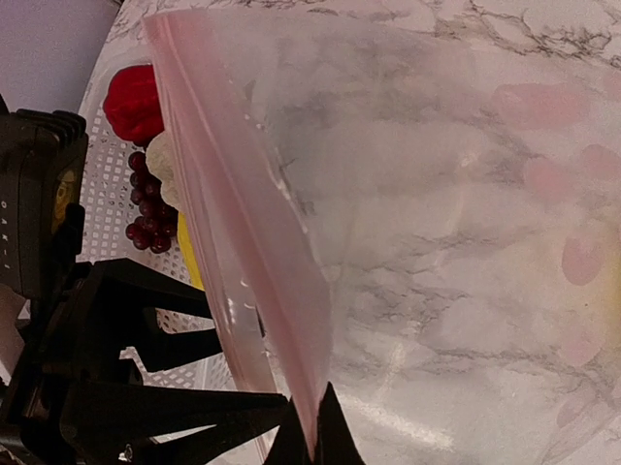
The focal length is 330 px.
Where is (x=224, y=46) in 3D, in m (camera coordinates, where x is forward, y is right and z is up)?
(0.367, -0.097, 0.229)

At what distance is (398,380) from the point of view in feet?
0.859

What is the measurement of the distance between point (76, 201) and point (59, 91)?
25.93 inches

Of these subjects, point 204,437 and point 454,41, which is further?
point 454,41

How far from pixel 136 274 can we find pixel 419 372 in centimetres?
23.2

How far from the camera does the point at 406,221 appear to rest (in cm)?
26.8

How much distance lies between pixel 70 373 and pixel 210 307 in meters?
0.071

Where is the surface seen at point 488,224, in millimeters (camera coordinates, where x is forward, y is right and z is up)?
(239, 148, 4)

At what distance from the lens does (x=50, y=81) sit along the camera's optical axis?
1.656ft

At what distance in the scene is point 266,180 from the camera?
32.6cm

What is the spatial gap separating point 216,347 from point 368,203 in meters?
0.178

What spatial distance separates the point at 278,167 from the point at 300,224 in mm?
61

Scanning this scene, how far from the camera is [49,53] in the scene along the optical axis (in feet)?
1.572

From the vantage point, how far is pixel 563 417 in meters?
0.194

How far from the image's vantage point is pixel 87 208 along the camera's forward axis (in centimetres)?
34.9

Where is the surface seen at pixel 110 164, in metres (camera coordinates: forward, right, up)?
(0.358, -0.235, 0.080)

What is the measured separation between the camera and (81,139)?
89mm

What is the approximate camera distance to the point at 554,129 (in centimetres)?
21.4

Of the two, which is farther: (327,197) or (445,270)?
(327,197)

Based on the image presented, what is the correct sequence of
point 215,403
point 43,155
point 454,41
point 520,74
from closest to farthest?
point 43,155 < point 215,403 < point 520,74 < point 454,41

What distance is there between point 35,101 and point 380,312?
28.40 inches

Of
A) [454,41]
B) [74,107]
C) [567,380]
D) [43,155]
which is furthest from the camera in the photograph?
[74,107]

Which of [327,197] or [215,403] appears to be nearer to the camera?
[215,403]
